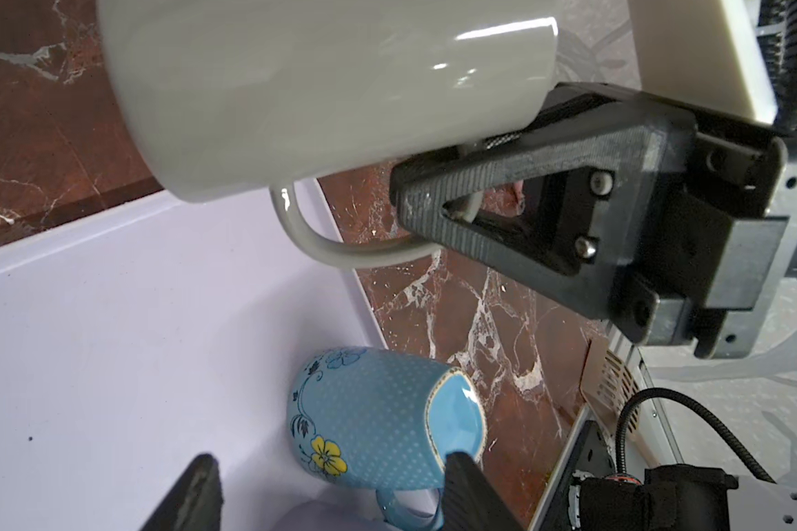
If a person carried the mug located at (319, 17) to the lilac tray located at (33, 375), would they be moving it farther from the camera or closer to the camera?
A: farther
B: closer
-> A
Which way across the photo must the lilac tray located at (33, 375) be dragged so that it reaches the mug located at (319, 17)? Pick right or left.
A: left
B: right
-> B
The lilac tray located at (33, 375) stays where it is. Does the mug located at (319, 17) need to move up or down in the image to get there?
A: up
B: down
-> B
